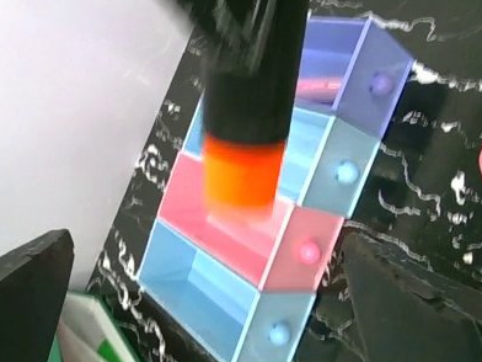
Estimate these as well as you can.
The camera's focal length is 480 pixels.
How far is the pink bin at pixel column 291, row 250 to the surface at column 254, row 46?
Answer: 28.7 cm
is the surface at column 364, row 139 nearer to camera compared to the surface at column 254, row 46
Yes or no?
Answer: no
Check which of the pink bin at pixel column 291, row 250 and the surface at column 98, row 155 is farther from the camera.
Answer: the surface at column 98, row 155
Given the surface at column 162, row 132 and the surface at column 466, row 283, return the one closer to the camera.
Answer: the surface at column 466, row 283
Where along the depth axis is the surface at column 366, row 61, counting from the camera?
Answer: 37.5 cm
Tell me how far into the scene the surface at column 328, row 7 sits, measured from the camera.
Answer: 49.4 cm
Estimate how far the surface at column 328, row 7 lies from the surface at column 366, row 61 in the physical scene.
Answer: 14.5 cm
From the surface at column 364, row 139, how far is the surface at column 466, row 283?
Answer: 13.5 cm
